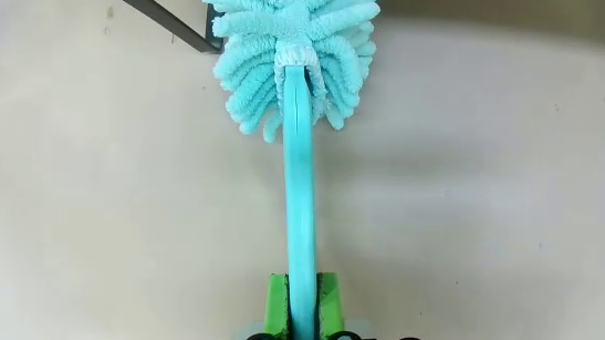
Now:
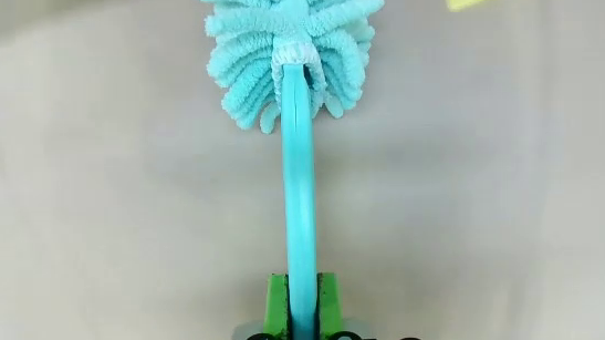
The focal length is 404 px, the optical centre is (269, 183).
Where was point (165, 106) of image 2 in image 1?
[519, 147]
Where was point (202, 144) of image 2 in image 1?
[551, 196]
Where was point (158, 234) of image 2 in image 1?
[484, 280]
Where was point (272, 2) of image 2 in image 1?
moved
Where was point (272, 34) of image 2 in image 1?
moved
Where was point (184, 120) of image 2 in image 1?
[537, 166]
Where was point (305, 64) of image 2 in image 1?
moved
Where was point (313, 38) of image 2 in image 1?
moved
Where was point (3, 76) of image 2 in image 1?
hidden
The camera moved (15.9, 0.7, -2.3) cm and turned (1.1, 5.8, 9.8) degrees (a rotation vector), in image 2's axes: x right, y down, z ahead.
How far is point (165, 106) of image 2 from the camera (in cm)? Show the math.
In image 1: (519, 147)
Lens distortion: too large to triangulate
Depth by eye ≈ 21.1 cm
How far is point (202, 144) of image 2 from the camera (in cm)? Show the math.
In image 1: (551, 196)
Lens distortion: too large to triangulate
Depth by eye ≈ 20.7 cm
